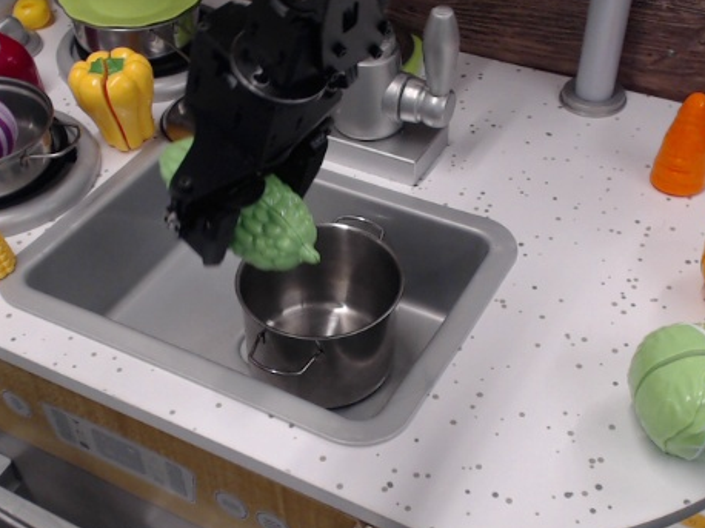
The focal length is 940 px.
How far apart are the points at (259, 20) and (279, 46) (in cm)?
1.3
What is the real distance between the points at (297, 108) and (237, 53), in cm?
3.3
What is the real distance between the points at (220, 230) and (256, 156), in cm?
3.8
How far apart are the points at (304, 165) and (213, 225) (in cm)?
6.3
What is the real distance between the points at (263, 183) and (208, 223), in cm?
7.7
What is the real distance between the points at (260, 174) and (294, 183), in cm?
3.1
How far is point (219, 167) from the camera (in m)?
0.398
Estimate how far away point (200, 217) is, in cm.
40.9
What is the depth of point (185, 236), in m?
0.448
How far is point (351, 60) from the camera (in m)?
0.360
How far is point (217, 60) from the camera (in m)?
0.375
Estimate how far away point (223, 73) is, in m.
0.377
